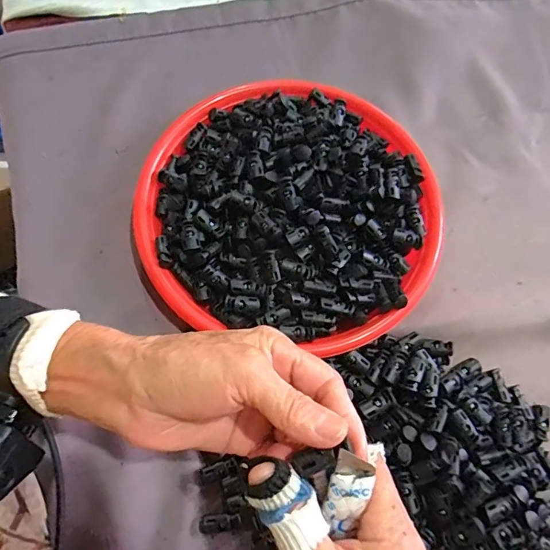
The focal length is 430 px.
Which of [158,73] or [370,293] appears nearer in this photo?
[370,293]

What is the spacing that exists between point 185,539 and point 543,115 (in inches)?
20.07

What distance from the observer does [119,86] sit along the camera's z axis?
0.430 metres

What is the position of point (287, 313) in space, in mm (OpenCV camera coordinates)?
(10, 30, 336)

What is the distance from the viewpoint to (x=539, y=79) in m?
0.461

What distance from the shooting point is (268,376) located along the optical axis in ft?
0.647

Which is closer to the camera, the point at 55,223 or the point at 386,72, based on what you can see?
the point at 55,223

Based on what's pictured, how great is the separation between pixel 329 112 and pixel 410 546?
0.334 meters

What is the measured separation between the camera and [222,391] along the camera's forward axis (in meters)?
0.193

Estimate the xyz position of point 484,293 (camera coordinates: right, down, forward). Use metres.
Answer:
(0.183, 0.016, 0.378)

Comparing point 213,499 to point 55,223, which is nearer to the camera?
point 213,499

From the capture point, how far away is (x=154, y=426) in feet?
0.685

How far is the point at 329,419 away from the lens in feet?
0.645

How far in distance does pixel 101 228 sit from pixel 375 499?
309 millimetres

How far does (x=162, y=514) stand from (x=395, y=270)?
0.260 meters

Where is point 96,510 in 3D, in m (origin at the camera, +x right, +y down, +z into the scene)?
(-0.127, 0.168, 0.308)

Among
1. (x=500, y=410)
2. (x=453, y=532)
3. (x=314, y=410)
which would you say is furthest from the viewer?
(x=500, y=410)

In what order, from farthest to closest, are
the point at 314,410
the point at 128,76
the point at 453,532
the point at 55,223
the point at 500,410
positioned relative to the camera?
the point at 128,76 > the point at 55,223 > the point at 500,410 > the point at 453,532 > the point at 314,410

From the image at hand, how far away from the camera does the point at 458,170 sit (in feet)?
1.381

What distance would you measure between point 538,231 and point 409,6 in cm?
27.7

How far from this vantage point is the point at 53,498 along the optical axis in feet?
1.012

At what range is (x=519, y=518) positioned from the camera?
29.9cm

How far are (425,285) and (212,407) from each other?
0.223 m
